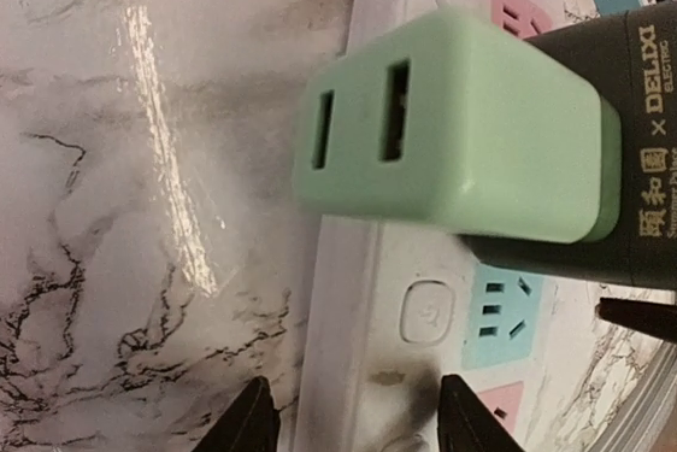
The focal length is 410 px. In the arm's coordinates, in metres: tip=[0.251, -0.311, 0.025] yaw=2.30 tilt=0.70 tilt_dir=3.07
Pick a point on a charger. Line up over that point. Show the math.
Charger: pixel (453, 128)
Going straight down, the gripper lands at: (356, 395)
Error right in the picture ≈ -0.019 m (measured parallel to the ground, though from here the point appears right of the landing spot)
Error up in the picture ≈ 0.056 m
Picture right, in the arm's axes = (cos(yaw), sin(yaw)) = (cos(2.30), sin(2.30)) = (-0.666, 0.746)
Picture up, in the arm's axes = (-sin(yaw), cos(yaw)) = (-0.746, -0.666)
Move = error right * picture right + error up * picture up = -0.019 * (-0.666, 0.746) + 0.056 * (-0.746, -0.666) = (-0.029, -0.051) m
Goal = tip + move = (0.251, -0.311) + (-0.029, -0.051) = (0.222, -0.362) m
Distance to move = sqrt((-0.029)^2 + (-0.051)^2) = 0.059 m
Already lined up (within 0.02 m)? 0.059 >= 0.02, so no
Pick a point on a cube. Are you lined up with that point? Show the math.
Cube: pixel (652, 164)
Going straight down, the gripper lands at: (356, 395)
Error right in the picture ≈ 0.025 m
Error up in the picture ≈ 0.054 m
Picture right, in the arm's axes = (cos(yaw), sin(yaw)) = (cos(2.30), sin(2.30)) = (-0.666, 0.746)
Picture up, in the arm's axes = (-sin(yaw), cos(yaw)) = (-0.746, -0.666)
Move = error right * picture right + error up * picture up = 0.025 * (-0.666, 0.746) + 0.054 * (-0.746, -0.666) = (-0.057, -0.017) m
Goal = tip + move = (0.251, -0.311) + (-0.057, -0.017) = (0.194, -0.328) m
Distance to move = sqrt((-0.057)^2 + (-0.017)^2) = 0.059 m
Lined up (within 0.02 m)? 0.059 >= 0.02, so no
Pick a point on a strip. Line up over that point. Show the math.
Strip: pixel (375, 285)
Going straight down, the gripper lands at: (356, 395)
Error right in the picture ≈ 0.000 m
Error up in the picture ≈ 0.031 m
Picture right, in the arm's axes = (cos(yaw), sin(yaw)) = (cos(2.30), sin(2.30)) = (-0.666, 0.746)
Picture up, in the arm's axes = (-sin(yaw), cos(yaw)) = (-0.746, -0.666)
Move = error right * picture right + error up * picture up = 0.000 * (-0.666, 0.746) + 0.031 * (-0.746, -0.666) = (-0.023, -0.021) m
Goal = tip + move = (0.251, -0.311) + (-0.023, -0.021) = (0.228, -0.332) m
Distance to move = sqrt((-0.023)^2 + (-0.021)^2) = 0.031 m
Already lined up (within 0.02 m)? 0.031 >= 0.02, so no
